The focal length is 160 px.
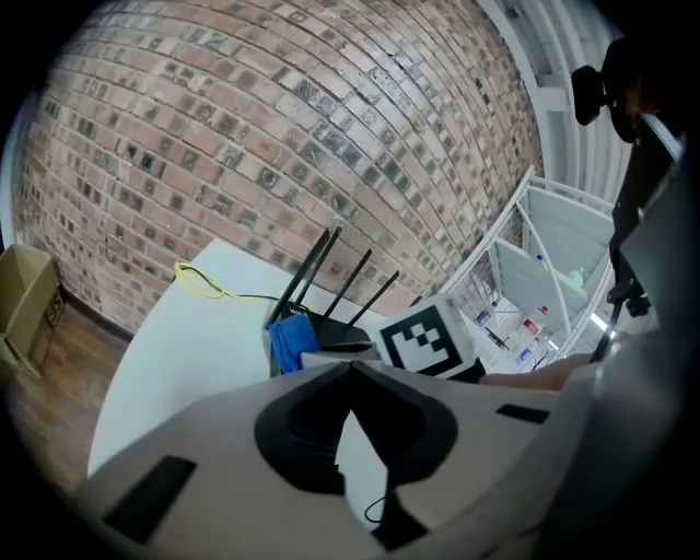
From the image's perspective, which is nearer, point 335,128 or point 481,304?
point 335,128

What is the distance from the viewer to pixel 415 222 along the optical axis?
58.6 centimetres

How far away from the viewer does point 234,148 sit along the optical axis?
30.0 centimetres

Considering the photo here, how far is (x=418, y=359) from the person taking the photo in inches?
4.61

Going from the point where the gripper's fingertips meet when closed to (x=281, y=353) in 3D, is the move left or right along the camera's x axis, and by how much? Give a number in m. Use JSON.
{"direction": "left", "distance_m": 0.106}

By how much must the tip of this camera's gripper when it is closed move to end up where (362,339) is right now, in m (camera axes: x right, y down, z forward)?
(0.024, 0.107, 0.302)

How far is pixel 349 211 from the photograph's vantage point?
1.608ft

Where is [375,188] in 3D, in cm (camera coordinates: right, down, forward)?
(8.0, -27.9, 47.6)

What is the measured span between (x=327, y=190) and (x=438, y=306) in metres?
0.438

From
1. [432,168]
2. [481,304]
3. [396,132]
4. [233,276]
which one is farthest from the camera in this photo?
[481,304]

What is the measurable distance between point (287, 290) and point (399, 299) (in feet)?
2.117

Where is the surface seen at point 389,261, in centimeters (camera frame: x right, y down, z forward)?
(15.8, -6.3, 64.6)

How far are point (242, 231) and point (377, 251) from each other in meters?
0.453

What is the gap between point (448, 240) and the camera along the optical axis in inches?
27.31

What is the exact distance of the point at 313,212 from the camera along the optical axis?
458 millimetres

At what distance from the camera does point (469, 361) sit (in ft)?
0.334

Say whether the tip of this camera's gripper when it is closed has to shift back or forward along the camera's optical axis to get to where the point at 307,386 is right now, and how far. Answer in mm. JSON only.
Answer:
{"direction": "back", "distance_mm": 41}

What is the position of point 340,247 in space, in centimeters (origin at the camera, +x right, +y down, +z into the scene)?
(-3.2, -10.1, 54.7)

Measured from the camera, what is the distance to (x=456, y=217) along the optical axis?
2.096 ft

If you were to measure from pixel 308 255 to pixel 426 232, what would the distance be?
1.825 ft

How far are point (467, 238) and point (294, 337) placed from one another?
0.903 m

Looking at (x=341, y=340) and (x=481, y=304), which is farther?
(x=481, y=304)

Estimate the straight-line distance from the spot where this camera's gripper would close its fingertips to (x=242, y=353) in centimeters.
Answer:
22.0

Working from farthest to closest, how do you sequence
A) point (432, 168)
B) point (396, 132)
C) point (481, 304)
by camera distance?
1. point (481, 304)
2. point (432, 168)
3. point (396, 132)

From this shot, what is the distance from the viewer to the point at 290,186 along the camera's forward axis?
400mm

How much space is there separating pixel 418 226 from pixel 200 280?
686 millimetres

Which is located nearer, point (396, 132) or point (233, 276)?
point (233, 276)
